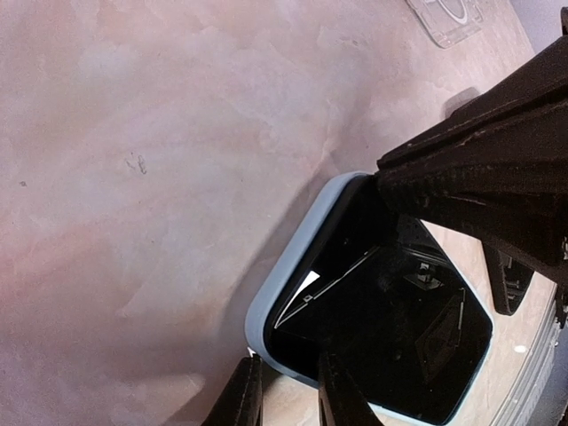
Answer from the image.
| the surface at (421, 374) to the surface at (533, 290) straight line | 213 millimeters |
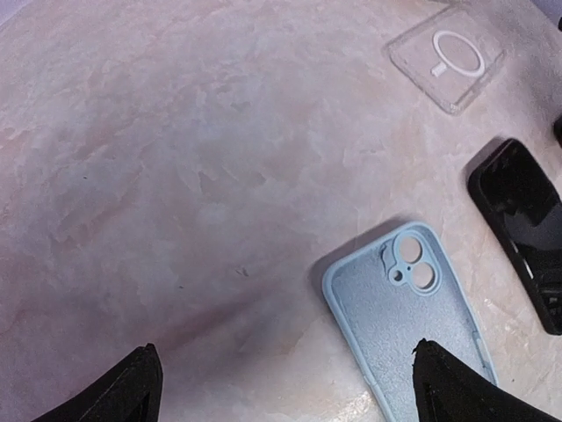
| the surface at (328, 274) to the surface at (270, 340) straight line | 48 millimeters |
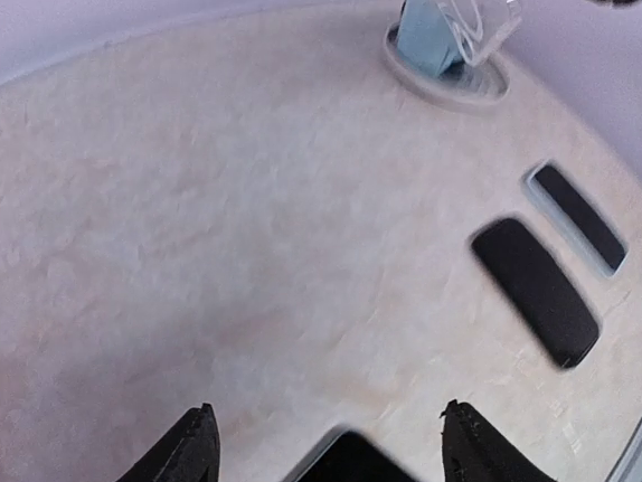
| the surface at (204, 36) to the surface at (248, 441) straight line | 460 millimeters |
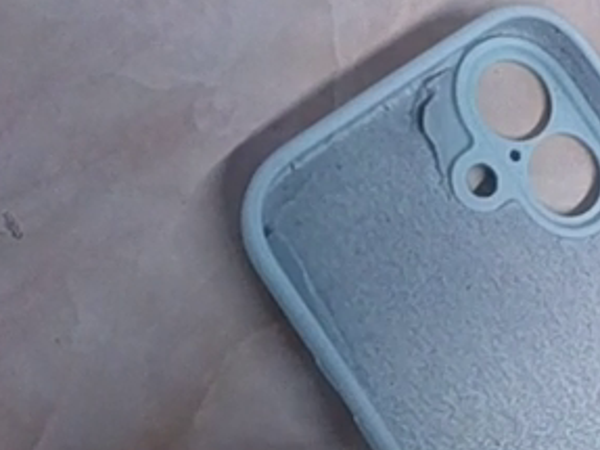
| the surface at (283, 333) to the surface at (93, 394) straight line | 36 millimeters |
